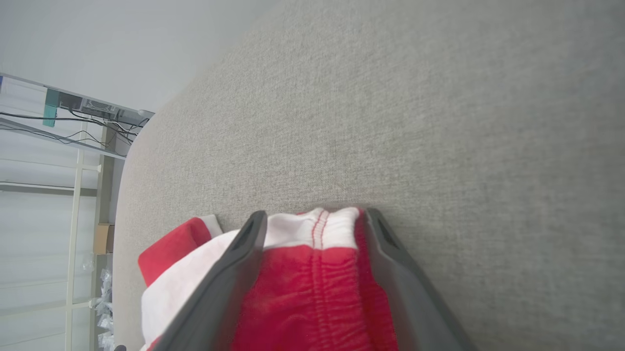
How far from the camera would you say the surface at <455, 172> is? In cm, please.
~8.5 cm.
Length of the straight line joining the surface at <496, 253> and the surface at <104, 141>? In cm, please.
~173.0 cm.
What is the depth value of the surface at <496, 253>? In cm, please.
~7.2 cm.
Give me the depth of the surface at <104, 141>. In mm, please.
~1294 mm.
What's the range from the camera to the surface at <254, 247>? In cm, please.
~8.5 cm.
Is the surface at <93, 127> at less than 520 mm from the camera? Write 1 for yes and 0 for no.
0
